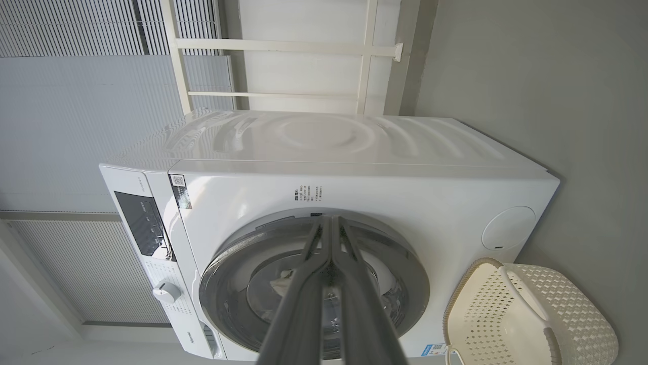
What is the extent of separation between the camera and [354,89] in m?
1.114

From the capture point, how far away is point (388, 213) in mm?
437

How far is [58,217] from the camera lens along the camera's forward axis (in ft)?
4.587

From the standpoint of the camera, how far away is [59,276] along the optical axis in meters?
1.625

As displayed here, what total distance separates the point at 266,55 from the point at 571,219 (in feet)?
3.604

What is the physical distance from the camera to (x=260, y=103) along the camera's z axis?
1138 mm

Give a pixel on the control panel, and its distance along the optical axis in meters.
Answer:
(145, 223), 0.425 meters

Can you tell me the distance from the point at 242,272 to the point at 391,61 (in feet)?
3.375

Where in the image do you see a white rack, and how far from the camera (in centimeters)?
[283,48], 97.3 centimeters

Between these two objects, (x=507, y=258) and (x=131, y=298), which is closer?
(x=507, y=258)

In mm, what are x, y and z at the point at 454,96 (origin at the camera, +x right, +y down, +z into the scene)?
(416, -269, 776)

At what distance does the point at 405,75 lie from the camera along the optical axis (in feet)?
3.201

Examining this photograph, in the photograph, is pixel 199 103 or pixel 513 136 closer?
pixel 513 136

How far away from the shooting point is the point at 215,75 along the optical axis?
1075 mm

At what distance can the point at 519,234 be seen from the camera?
1.549ft

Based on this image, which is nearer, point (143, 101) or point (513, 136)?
point (513, 136)

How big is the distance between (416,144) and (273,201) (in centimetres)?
30.0

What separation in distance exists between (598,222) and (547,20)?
0.382 meters

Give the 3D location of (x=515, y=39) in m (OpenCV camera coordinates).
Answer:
(0.427, -0.315, 0.532)
